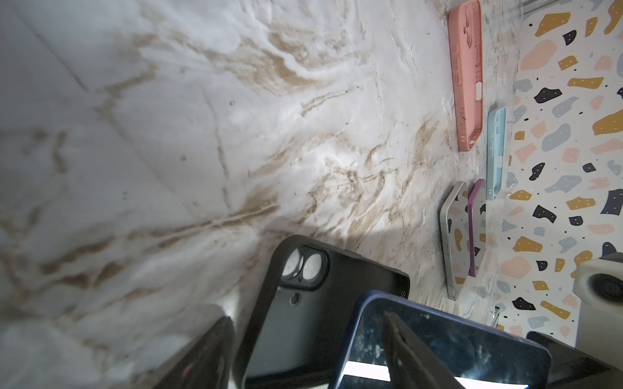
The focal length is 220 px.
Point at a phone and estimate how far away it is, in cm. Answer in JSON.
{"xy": [453, 214], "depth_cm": 25.3}
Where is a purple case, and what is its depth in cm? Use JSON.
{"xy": [479, 192], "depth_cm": 31.9}
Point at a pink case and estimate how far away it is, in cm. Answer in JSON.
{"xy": [464, 17], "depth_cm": 23.3}
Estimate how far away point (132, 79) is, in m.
0.07
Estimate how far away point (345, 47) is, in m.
0.13
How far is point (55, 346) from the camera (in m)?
0.06
